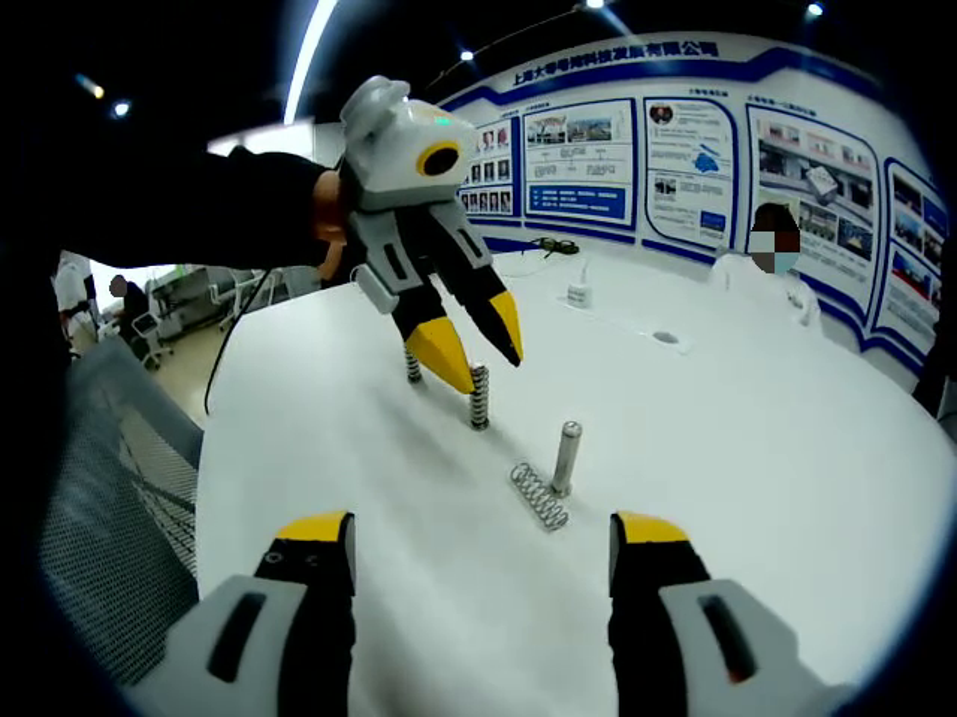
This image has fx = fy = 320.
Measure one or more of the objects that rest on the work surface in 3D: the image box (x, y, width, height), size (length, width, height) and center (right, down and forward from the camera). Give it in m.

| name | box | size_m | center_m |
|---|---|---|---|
| metal pin | [550, 421, 33, 76] | [0.013, 0.007, 0.058] | [0.054, 0.066, 0.183] |

